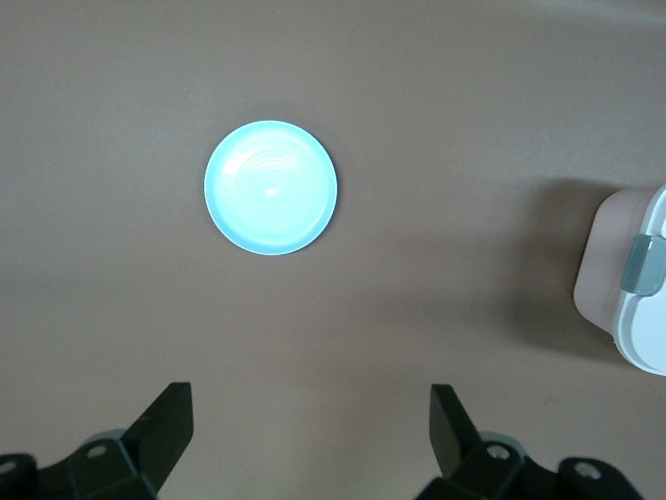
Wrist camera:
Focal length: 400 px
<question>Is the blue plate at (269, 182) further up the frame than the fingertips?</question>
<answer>Yes.</answer>
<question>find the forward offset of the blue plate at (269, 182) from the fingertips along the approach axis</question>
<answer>41.6cm.</answer>
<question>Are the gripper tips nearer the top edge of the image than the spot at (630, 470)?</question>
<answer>Yes.</answer>
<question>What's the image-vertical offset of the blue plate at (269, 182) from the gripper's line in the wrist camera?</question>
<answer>12.7cm up.</answer>
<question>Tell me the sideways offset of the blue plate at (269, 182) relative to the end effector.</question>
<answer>8.5cm left.</answer>
